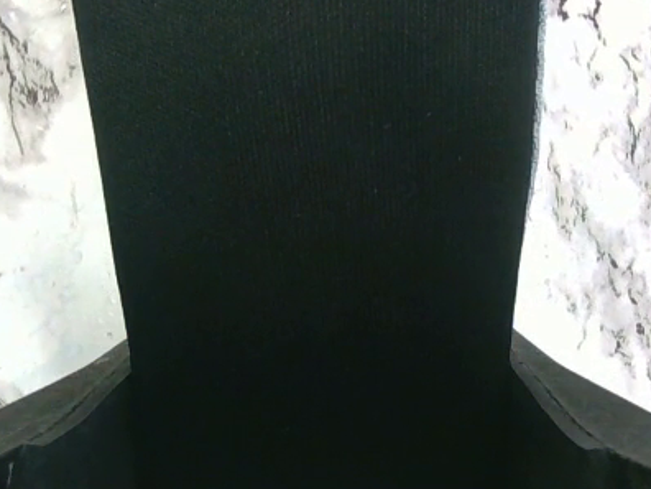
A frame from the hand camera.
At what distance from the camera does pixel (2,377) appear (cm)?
16.4
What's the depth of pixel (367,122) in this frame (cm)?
9.0
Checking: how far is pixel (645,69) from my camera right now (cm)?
13.8
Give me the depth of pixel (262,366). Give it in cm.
10.2
